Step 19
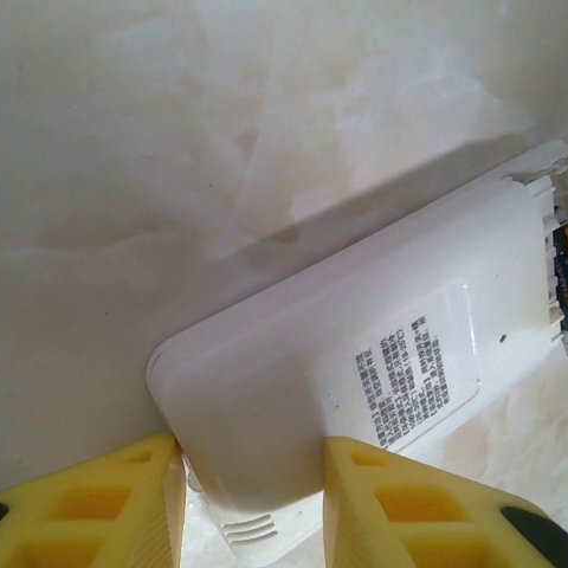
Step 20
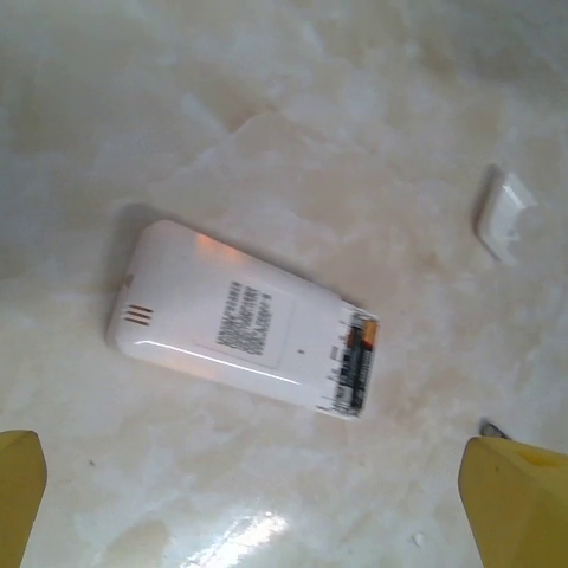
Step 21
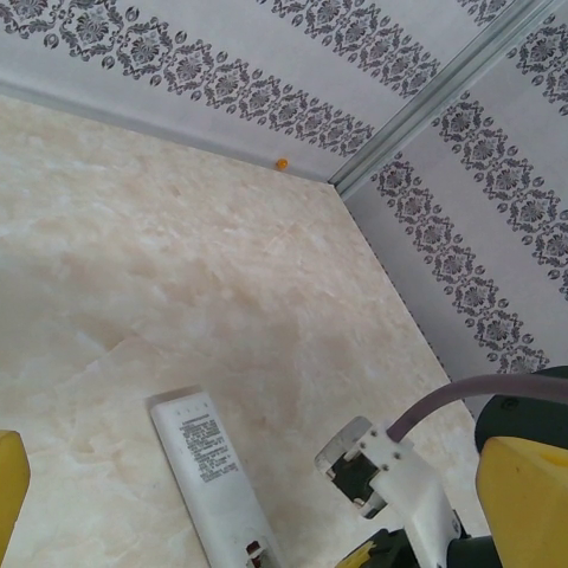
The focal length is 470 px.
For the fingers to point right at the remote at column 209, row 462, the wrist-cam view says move down.
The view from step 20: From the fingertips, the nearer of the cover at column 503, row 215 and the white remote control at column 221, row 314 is the white remote control.
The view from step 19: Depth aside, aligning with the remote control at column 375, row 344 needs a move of 2.4 cm right and 2.2 cm up.
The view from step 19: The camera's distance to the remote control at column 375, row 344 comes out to 9.2 cm.
